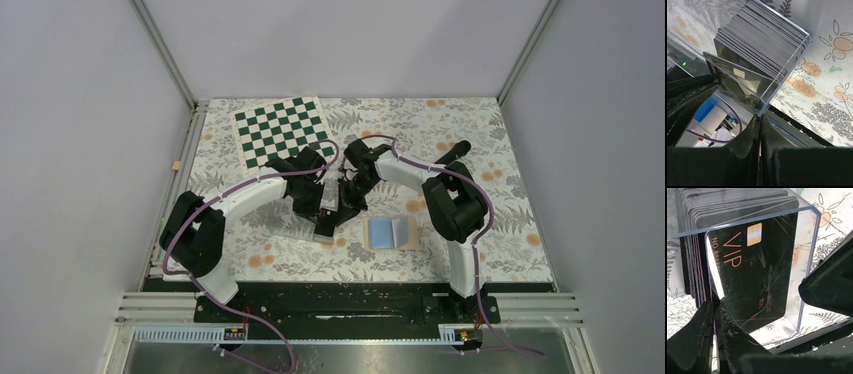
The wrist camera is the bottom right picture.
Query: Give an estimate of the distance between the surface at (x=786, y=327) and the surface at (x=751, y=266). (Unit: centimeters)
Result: roughly 16.0 cm
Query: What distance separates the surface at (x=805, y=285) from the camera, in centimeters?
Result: Around 14.9 cm.
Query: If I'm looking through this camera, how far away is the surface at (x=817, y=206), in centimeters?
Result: 20.6 cm, roughly.
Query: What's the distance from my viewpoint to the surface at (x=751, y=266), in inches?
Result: 5.6 in.
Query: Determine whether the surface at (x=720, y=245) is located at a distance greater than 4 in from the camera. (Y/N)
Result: Y
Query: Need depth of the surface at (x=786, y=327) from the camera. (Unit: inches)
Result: I'd estimate 11.3 in.
